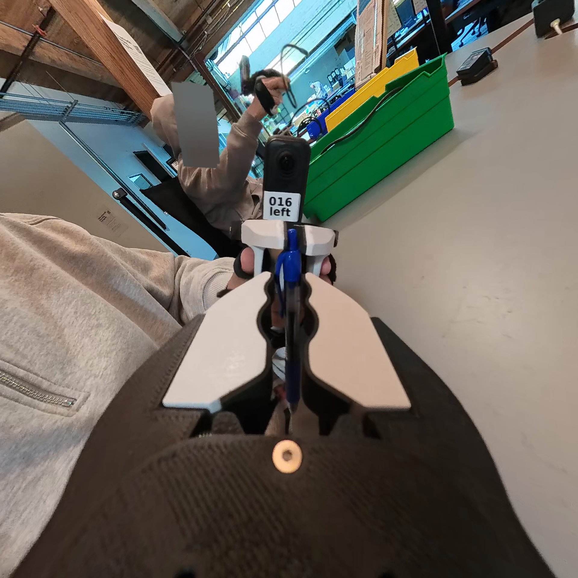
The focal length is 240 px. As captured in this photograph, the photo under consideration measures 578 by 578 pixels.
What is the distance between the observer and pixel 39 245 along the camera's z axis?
10.91 inches

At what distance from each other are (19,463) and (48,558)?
18.9 cm

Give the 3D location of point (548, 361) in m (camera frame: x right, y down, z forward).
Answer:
(0.138, 0.038, 0.129)

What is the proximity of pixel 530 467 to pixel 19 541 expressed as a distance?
271 mm

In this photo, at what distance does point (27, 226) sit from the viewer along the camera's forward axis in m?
0.276

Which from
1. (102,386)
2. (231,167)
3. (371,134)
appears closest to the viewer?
(102,386)

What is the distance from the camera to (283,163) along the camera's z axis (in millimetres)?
239

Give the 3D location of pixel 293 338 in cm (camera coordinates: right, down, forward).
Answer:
(0.3, 3.1, 15.1)

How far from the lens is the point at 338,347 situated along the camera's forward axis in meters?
0.082

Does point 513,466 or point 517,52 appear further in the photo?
point 517,52

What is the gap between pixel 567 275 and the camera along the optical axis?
151 mm

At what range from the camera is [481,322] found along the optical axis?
16.3 centimetres

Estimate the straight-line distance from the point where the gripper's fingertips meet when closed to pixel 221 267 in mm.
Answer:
249

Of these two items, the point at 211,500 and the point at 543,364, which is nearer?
the point at 211,500

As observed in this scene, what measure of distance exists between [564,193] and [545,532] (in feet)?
0.754

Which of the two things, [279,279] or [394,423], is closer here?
[394,423]

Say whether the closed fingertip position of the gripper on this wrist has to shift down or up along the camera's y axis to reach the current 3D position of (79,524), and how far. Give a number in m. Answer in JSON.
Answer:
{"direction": "down", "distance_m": 0.050}

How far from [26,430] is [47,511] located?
0.053 m

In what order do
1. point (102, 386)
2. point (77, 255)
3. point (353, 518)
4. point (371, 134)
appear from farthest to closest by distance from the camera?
point (371, 134)
point (77, 255)
point (102, 386)
point (353, 518)

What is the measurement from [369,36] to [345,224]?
3.521 feet

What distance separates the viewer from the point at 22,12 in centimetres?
257.3

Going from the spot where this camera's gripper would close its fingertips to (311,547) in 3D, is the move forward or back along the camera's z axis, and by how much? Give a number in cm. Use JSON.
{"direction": "back", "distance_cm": 10.6}

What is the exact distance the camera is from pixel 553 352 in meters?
0.130

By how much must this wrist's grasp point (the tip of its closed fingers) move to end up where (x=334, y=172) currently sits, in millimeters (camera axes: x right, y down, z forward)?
(81, -197, 281)

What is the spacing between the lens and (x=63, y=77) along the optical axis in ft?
11.632

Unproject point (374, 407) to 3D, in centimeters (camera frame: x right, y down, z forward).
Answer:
(2.3, 3.1, 6.4)

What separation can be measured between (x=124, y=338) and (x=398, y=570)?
297 mm
